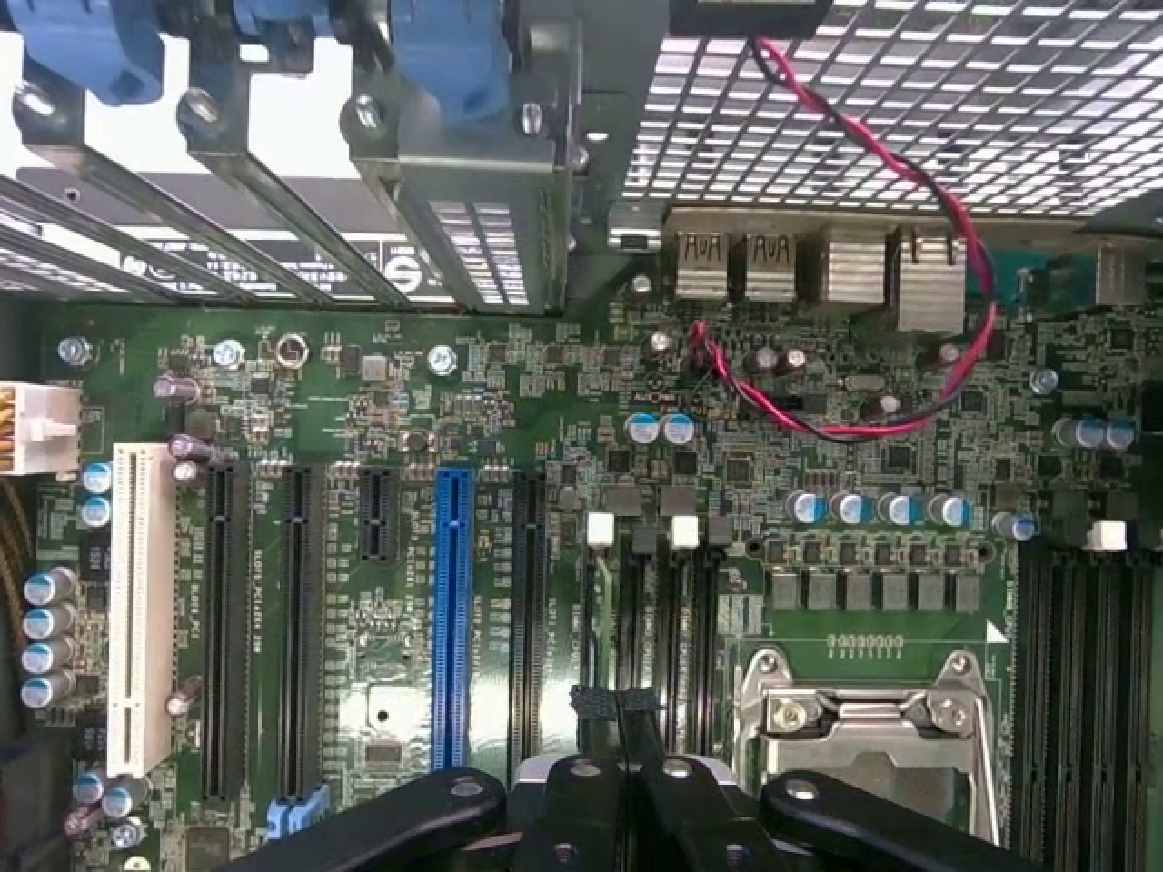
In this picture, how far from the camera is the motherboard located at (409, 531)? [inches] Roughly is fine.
8
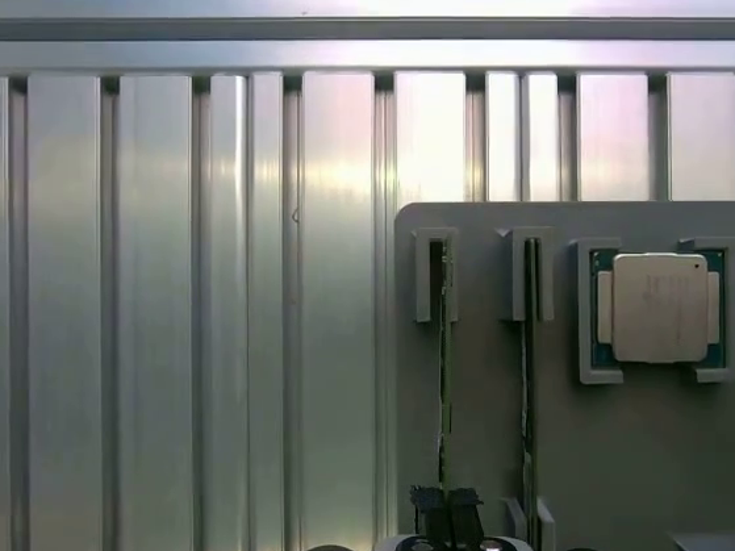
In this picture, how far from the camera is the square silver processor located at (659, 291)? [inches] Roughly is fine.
8
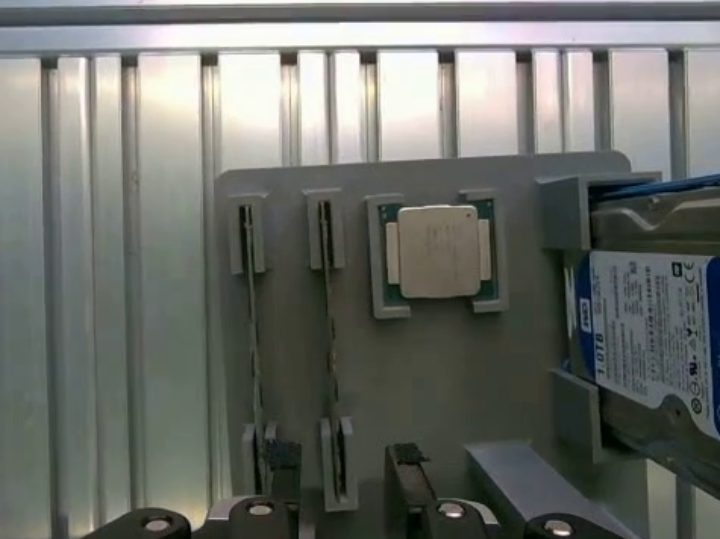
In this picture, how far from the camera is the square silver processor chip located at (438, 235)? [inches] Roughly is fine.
11
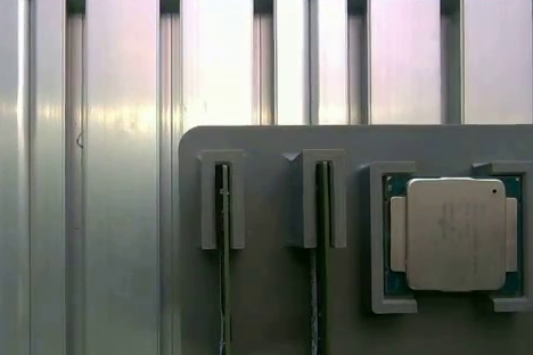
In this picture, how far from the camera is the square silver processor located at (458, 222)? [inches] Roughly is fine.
7
